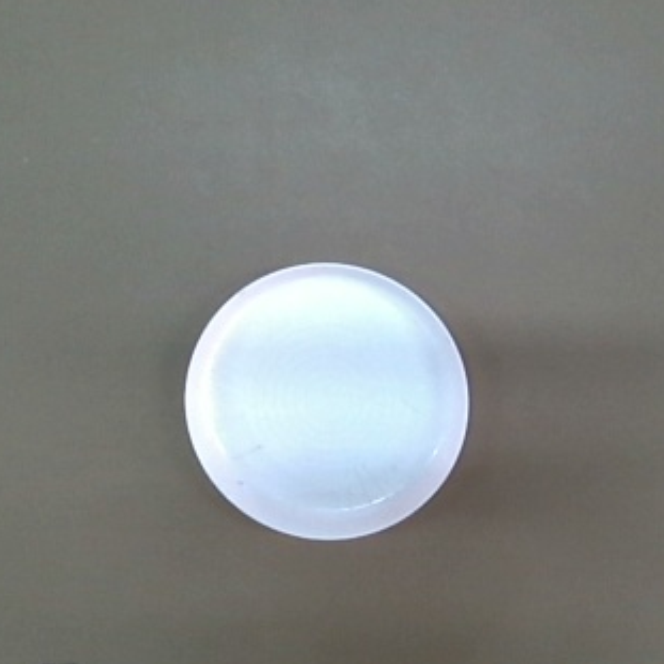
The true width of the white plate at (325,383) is 18.4 cm.
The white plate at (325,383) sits 55.3 cm from the camera.
